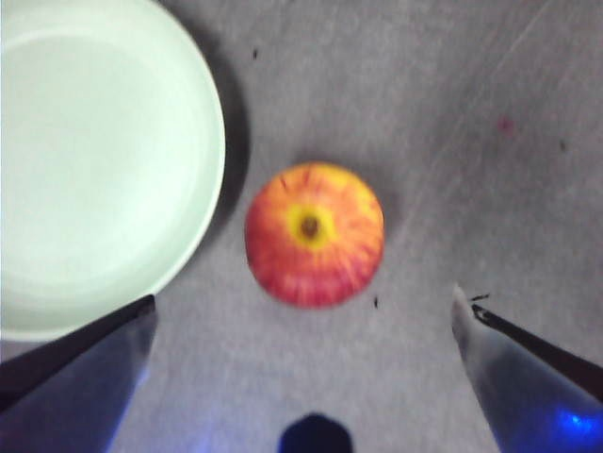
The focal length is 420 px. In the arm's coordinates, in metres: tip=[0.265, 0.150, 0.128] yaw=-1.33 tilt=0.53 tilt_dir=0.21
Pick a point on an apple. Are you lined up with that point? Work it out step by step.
Apple: at (313, 234)
Where the gripper would land: (304, 302)
Error right in the image ~ 0.004 m
Error up in the image ~ 0.031 m
Image right, in the arm's axes = (cos(yaw), sin(yaw)) = (cos(-1.33), sin(-1.33)) = (0.238, -0.971)
Image up, in the arm's axes = (-sin(yaw), cos(yaw)) = (0.971, 0.238)
Move = error right * image right + error up * image up = 0.004 * (0.238, -0.971) + 0.031 * (0.971, 0.238) = (0.031, 0.003) m
Target = tip + move = (0.265, 0.150) + (0.031, 0.003) = (0.296, 0.153) m
Distance to move = sqrt(0.031**2 + 0.003**2) = 0.031 m
Lined up (within 0.02 m)? 0.031 >= 0.02, so no
